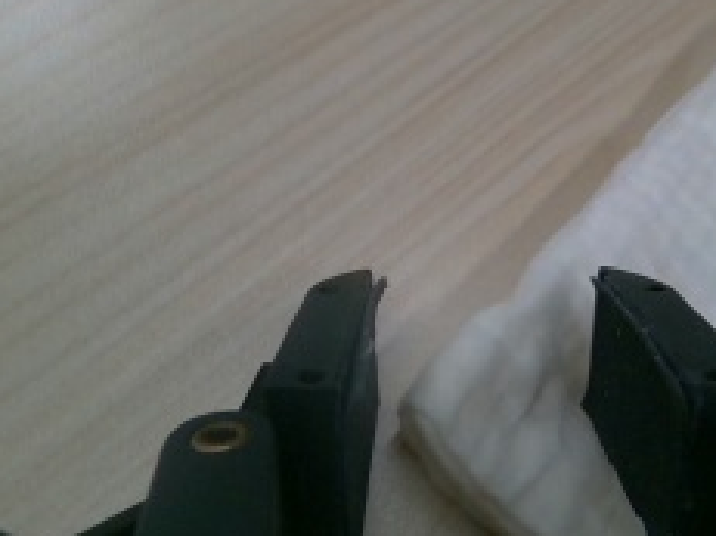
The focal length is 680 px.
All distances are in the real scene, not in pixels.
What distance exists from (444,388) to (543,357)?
0.017m

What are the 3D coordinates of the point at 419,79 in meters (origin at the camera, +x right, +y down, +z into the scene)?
(0.014, -0.042, 0.149)

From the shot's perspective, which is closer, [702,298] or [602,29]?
[702,298]

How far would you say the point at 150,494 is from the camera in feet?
0.206

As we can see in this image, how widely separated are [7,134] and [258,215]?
49mm

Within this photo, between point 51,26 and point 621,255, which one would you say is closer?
point 621,255

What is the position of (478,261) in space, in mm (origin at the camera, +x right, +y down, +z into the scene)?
(23, -1, 126)

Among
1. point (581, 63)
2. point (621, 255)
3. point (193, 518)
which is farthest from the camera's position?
point (581, 63)

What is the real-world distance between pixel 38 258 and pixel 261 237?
0.037 m

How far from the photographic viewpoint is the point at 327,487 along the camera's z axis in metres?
0.072

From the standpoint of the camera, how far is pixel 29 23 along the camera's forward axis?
14.5 cm

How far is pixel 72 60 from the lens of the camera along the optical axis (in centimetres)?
14.1

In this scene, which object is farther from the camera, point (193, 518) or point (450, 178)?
point (450, 178)

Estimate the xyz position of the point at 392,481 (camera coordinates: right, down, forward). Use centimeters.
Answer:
(0.5, 3.3, 10.2)

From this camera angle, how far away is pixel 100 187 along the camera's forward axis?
127mm

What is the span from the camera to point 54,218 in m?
0.123

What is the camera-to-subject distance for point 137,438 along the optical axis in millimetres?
105

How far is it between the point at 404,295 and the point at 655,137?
7.2cm

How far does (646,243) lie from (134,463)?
0.305 ft

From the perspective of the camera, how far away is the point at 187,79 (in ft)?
0.466

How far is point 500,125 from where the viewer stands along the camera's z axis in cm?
14.4

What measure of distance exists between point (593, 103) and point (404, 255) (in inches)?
2.47

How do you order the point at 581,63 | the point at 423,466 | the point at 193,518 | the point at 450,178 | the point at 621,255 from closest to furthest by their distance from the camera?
the point at 193,518 → the point at 423,466 → the point at 621,255 → the point at 450,178 → the point at 581,63
